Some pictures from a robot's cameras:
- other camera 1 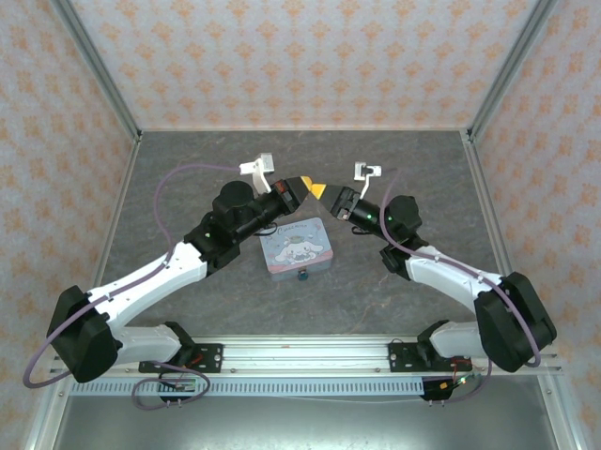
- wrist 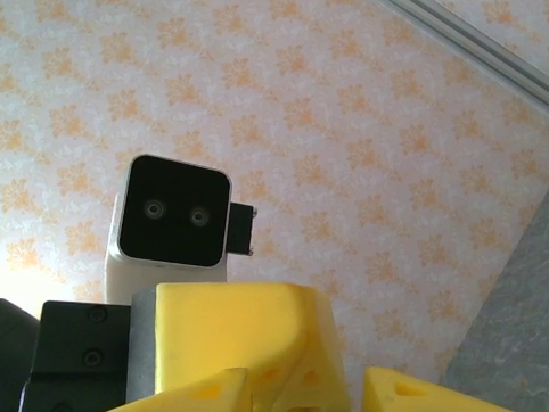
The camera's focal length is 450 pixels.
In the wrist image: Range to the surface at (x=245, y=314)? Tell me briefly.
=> Looks like 99 millimetres.
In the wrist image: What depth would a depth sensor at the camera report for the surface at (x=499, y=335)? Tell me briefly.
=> Looks like 577 millimetres.
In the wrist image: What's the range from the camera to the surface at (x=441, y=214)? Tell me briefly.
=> Approximately 732 millimetres.
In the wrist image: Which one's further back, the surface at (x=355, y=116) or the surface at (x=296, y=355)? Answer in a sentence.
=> The more distant is the surface at (x=355, y=116).
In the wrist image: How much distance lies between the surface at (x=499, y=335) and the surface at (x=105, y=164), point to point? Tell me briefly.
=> ~642 millimetres
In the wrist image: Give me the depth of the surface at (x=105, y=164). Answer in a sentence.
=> It's roughly 732 millimetres from the lens.
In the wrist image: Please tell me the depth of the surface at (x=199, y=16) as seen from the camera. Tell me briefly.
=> Close to 754 millimetres.
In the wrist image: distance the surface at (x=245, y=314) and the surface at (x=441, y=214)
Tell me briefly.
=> About 695 millimetres apart.
